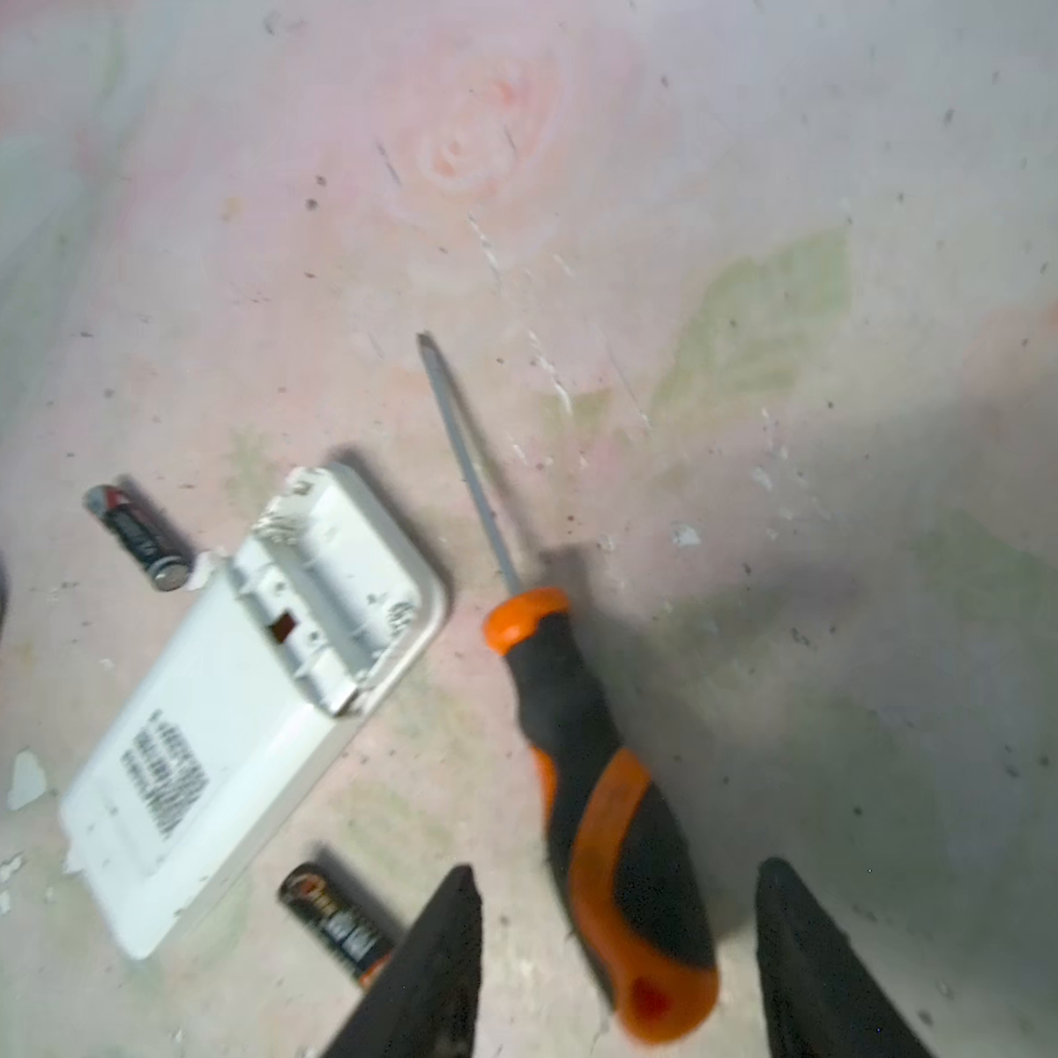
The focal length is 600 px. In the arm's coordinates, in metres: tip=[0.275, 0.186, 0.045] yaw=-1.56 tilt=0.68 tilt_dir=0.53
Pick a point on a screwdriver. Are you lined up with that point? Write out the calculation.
Screwdriver: pixel (601, 778)
Going straight down, the gripper lands at: (629, 867)
Gap right in the image ~ -0.006 m
Gap up in the image ~ 0.013 m
Image right, in the arm's axes = (cos(yaw), sin(yaw)) = (cos(-1.56), sin(-1.56)) = (0.011, -1.000)
Image up, in the arm's axes = (-sin(yaw), cos(yaw)) = (1.000, 0.011)
Move = gap right * image right + gap up * image up = -0.006 * (0.011, -1.000) + 0.013 * (1.000, 0.011) = (0.013, 0.006) m
Target = tip + move = (0.275, 0.186) + (0.013, 0.006) = (0.288, 0.192) m
Distance to move = sqrt(0.013**2 + 0.006**2) = 0.014 m
Lined up (within 0.02 m)? 0.014 < 0.02, so yes
